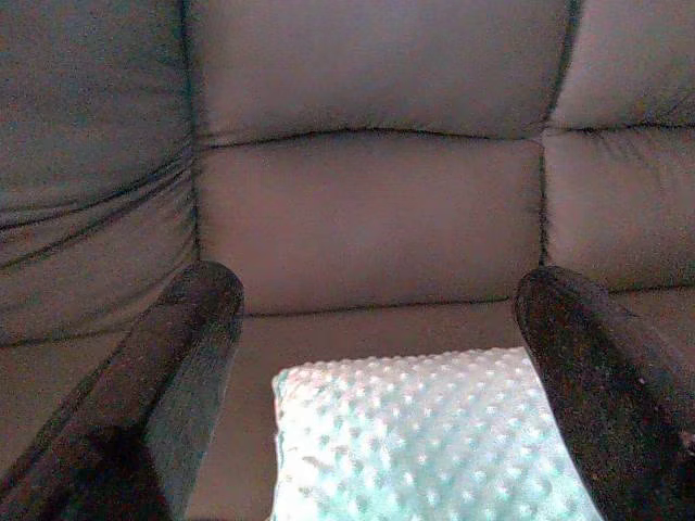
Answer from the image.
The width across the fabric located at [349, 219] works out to 24 centimeters.
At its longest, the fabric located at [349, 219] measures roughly 51 centimeters.
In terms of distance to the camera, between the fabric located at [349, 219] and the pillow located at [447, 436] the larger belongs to the fabric.
